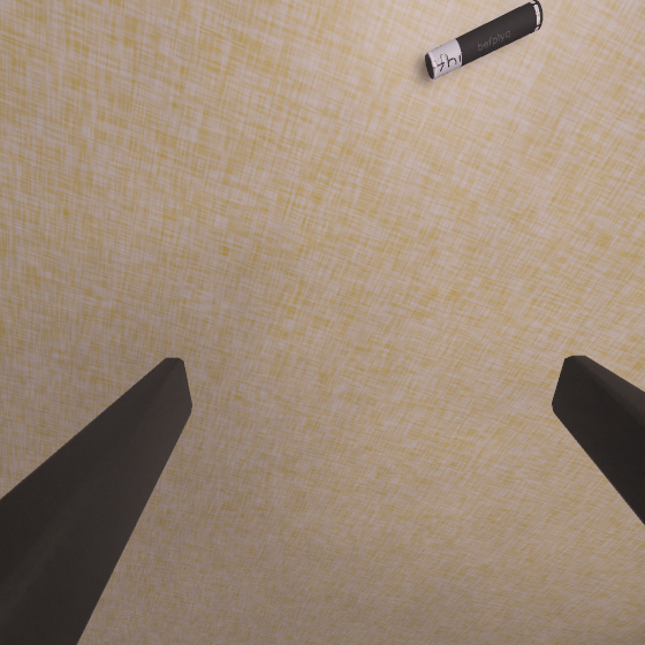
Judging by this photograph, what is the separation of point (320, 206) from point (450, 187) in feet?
0.21

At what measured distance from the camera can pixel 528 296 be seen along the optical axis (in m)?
0.22

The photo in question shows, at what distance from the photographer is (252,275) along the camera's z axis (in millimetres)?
212

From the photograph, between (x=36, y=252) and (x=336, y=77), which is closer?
(x=336, y=77)

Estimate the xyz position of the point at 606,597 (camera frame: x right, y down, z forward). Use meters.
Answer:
(0.247, 0.239, 0.343)

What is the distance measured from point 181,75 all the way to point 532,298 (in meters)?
0.20

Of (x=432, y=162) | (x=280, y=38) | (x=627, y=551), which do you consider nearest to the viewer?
(x=280, y=38)

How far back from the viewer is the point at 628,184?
0.19m

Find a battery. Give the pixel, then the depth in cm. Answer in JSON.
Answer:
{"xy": [484, 39], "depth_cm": 15.6}

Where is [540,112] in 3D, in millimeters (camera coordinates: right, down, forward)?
(97, -94, 176)

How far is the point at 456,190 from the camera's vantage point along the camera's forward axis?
0.628 ft

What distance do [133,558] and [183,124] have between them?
0.33 meters

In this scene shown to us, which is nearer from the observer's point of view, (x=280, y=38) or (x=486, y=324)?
(x=280, y=38)

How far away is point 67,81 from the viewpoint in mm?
172

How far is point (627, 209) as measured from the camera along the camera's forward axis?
7.66 inches

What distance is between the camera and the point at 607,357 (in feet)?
0.77

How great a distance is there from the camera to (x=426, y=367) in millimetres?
238

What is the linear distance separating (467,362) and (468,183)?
103 mm
